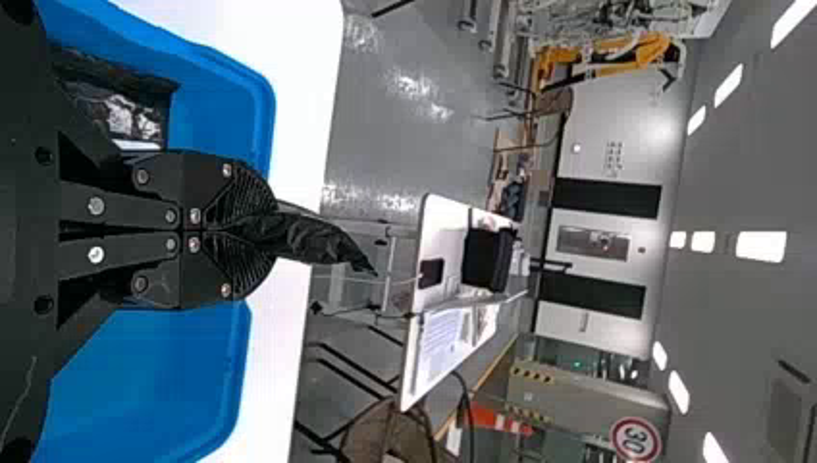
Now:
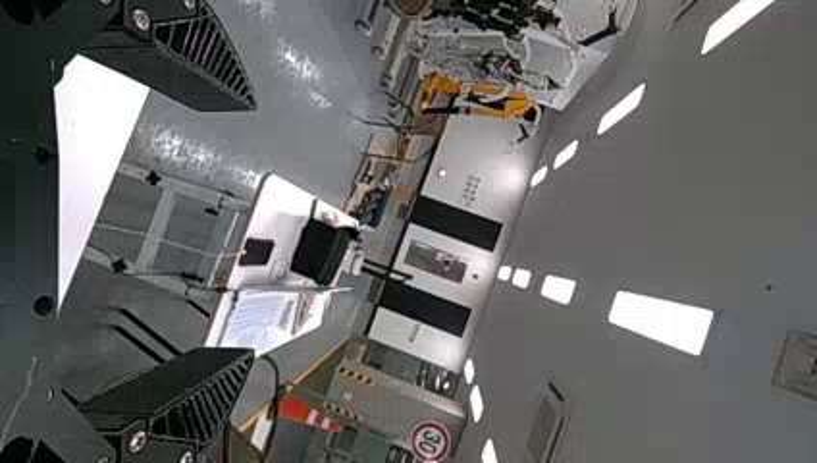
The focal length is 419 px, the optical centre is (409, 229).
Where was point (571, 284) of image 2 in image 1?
[779, 237]
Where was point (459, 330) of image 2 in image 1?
[636, 312]
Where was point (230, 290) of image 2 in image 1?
[415, 314]
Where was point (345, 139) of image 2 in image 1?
[472, 141]
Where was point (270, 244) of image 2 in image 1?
[440, 262]
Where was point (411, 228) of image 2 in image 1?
[556, 214]
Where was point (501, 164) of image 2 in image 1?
[646, 120]
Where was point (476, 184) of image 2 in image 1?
[619, 149]
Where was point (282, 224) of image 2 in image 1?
[446, 240]
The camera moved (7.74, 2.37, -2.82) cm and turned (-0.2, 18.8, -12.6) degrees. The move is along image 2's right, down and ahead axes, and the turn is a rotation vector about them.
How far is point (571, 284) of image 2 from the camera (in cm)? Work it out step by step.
Same point in image 1: (779, 237)
Lens distortion: small
Corrected for the turn = (779, 237) rotated by (0.2, -18.8, 12.6) degrees = (577, 286)
Shift in x = 577 − 571 = 6 px, too small to triangulate
Depth by eye ≈ 462.1 cm
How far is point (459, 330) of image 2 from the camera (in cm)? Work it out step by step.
Same point in image 1: (636, 312)
Lens distortion: small
Corrected for the turn = (636, 312) rotated by (0.2, -18.8, 12.6) degrees = (461, 331)
Shift in x = 461 − 459 = 2 px, too small to triangulate
Depth by eye ≈ 925.5 cm
